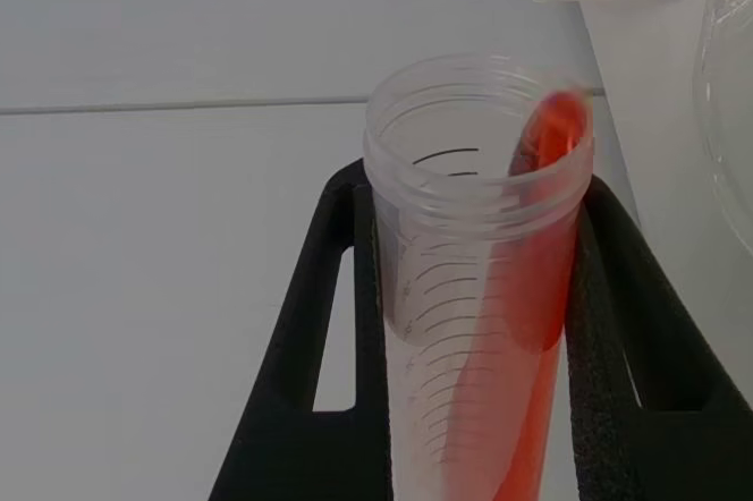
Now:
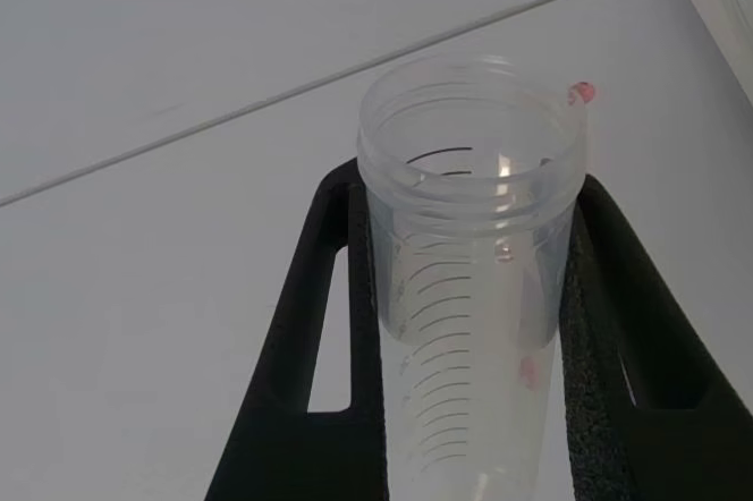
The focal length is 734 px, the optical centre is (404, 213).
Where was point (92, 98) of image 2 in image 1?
[24, 42]
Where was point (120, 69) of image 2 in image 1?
[64, 25]
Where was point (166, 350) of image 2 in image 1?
[21, 317]
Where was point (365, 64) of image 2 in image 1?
[310, 98]
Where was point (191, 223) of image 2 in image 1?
[89, 196]
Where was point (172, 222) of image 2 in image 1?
[70, 190]
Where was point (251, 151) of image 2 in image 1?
[173, 144]
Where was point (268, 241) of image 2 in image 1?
[164, 237]
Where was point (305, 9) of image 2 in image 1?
[267, 30]
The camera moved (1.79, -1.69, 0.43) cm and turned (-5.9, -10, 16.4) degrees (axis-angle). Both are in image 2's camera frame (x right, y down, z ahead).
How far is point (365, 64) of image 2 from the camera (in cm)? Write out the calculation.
Match in image 1: (310, 98)
Lens distortion: small
Without the rotation = (310, 98) rotated by (5.9, 10, -16.4) degrees = (397, 35)
Disparity in x = 397 - 365 = 32 px
Pixels from centre = 397 - 404 = -7 px
Depth = (focal length · move right - pixels from centre · move ahead) / disparity = (734 · 1.79 - (-7) · 0.43) / 32 = (1313.86 - (-3.01)) / 32 = 1316.87 / 32 = 41.2 cm
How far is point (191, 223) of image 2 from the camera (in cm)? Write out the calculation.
Match in image 1: (89, 196)
Lens distortion: small
Without the rotation = (89, 196) rotated by (5.9, 10, -16.4) degrees = (227, 191)
Disparity in x = 227 - 191 = 36 px
Pixels from centre = 227 - 404 = -177 px
Depth = (focal length · move right - pixels from centre · move ahead) / disparity = (734 · 1.79 - (-177) · 0.43) / 36 = (1313.86 - (-76.11)) / 36 = 1389.97 / 36 = 38.6 cm
